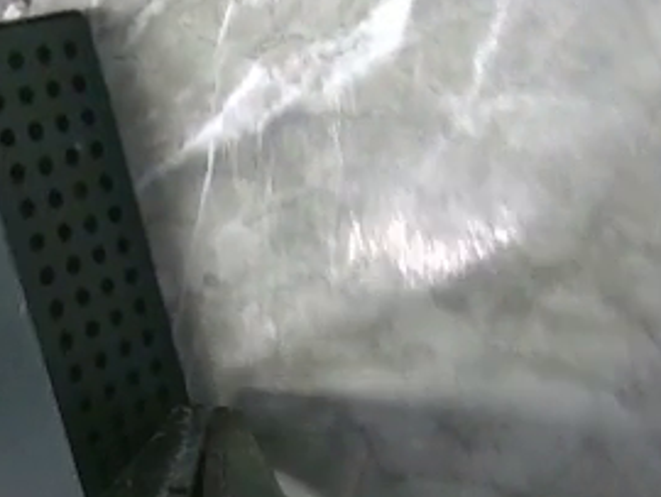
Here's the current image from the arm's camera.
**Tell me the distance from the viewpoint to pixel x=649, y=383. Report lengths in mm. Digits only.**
110

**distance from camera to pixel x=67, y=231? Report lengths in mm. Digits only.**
139

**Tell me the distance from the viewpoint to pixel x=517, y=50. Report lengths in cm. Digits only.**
10.8

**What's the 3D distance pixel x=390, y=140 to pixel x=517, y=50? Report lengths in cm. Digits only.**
2.0

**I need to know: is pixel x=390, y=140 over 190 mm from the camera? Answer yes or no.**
no

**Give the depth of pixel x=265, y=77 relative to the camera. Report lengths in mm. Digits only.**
128

